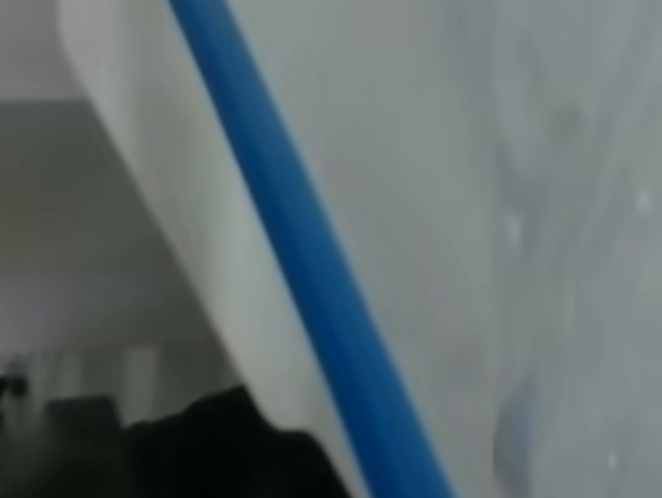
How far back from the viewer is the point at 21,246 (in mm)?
1762

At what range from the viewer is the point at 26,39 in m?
0.973

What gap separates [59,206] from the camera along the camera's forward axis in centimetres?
173.5

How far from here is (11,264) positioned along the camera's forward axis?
1.781 meters

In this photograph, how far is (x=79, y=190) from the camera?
172.7 centimetres
